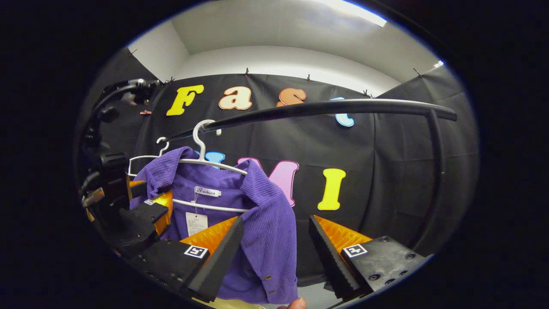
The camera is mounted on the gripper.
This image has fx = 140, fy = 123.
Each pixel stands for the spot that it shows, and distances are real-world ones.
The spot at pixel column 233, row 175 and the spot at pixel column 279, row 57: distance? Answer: about 1.767 m
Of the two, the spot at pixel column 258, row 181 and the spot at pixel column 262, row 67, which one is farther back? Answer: the spot at pixel column 262, row 67
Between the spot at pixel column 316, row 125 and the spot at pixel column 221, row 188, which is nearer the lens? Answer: the spot at pixel column 221, row 188
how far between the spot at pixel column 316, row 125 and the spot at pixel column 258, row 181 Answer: about 0.719 m
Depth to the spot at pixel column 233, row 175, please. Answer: about 0.277 m
